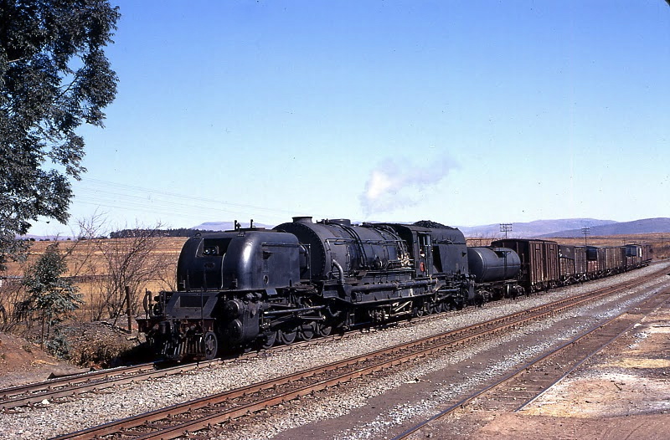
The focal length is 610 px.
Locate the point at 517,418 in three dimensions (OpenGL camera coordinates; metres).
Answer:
(2.81, -3.07, -9.35)

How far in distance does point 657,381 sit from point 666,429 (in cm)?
398

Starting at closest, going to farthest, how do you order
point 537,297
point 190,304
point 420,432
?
point 420,432, point 190,304, point 537,297

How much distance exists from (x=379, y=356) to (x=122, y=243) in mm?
16630

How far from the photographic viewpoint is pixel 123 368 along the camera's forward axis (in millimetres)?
13094

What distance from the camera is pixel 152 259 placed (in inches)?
1371

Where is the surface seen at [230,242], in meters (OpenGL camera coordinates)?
(-2.64, -0.56, -15.34)

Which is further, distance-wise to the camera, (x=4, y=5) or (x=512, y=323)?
(x=512, y=323)

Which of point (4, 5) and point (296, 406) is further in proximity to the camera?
point (4, 5)

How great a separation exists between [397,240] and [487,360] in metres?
8.51

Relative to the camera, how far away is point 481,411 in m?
9.88

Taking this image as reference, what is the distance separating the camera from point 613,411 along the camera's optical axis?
9742 mm

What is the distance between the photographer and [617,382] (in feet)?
39.4

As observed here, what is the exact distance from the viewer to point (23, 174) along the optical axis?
16422mm

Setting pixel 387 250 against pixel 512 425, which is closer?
pixel 512 425

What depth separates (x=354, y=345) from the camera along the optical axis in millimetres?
16797

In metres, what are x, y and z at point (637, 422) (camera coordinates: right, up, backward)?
(4.42, -2.97, -8.86)

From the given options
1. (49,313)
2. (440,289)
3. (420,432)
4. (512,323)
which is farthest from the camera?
(440,289)

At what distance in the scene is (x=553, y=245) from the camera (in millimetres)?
40969

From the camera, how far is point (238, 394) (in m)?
10.7

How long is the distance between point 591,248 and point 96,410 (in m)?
50.0

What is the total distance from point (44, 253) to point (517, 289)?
26.0m

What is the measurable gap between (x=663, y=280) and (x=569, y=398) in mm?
44091
